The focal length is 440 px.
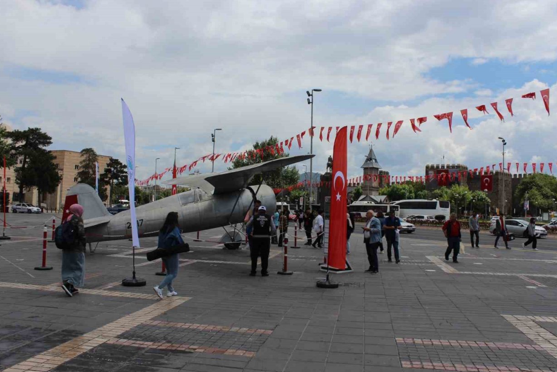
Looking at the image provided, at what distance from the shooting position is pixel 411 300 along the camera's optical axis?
28.3 feet

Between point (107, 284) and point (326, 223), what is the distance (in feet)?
18.2

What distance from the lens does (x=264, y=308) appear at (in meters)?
7.56

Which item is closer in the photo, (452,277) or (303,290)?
(303,290)

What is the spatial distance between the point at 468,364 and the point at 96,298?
6.28 metres

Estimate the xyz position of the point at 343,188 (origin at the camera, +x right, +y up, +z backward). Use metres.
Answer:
(1.40, -0.06, -9.49)

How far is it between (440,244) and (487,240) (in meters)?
8.14

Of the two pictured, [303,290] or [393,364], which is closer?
[393,364]

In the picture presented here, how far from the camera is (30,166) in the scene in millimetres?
69482

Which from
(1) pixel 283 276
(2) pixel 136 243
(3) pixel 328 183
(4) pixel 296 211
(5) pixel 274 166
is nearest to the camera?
(2) pixel 136 243

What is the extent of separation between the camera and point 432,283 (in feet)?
35.5

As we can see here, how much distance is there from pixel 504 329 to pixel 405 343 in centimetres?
188

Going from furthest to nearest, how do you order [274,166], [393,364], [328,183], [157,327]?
[328,183], [274,166], [157,327], [393,364]

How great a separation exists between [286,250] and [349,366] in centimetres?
702

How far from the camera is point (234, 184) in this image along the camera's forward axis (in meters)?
16.8

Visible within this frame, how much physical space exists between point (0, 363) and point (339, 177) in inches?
269

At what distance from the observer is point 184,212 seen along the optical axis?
15.9 meters

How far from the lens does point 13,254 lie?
13850 millimetres

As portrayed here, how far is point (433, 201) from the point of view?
6300 centimetres

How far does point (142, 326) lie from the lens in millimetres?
6261

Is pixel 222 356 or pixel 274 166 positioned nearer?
pixel 222 356

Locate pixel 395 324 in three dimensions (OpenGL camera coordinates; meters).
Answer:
(1.80, -2.13, -6.72)

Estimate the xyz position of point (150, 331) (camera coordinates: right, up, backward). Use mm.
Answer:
(-1781, -2010, -6055)
